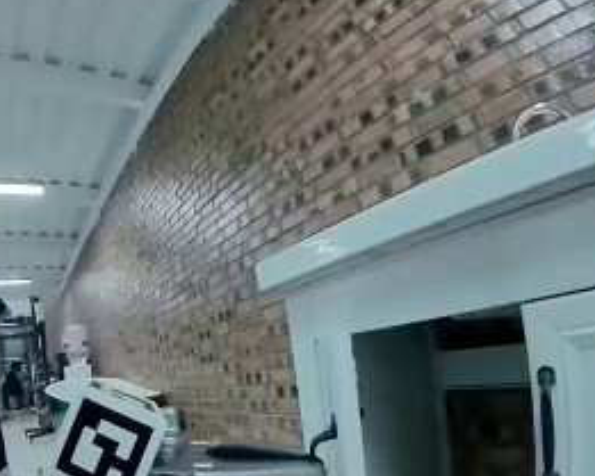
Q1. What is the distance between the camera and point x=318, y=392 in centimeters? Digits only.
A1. 49.8

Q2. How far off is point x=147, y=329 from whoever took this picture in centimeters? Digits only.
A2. 227.6

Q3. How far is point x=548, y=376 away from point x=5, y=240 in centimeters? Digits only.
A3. 546.5

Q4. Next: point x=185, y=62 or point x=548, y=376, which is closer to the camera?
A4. point x=548, y=376

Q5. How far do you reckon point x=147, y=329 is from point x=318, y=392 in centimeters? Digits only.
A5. 214.4

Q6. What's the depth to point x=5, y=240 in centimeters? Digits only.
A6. 377.4

